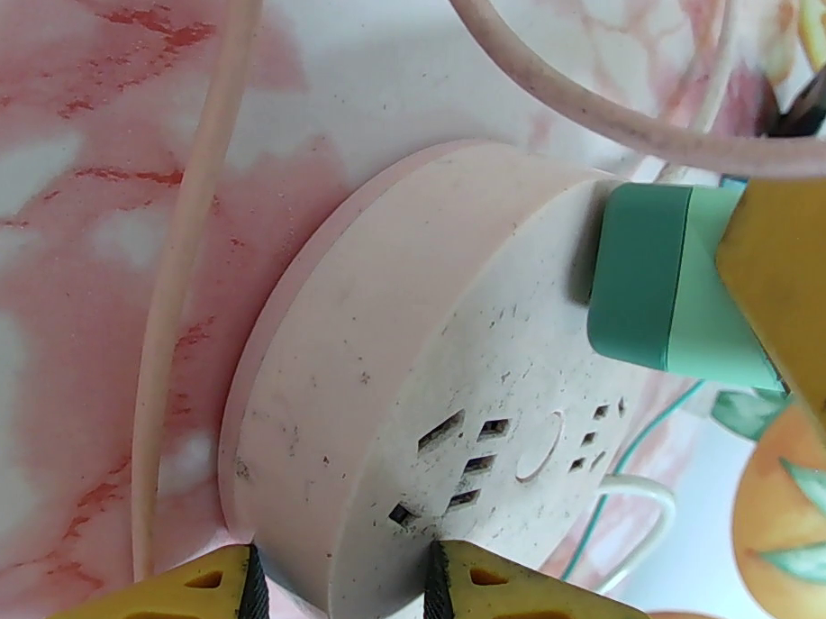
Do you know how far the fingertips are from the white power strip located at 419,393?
39 millimeters
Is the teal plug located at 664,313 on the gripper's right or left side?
right
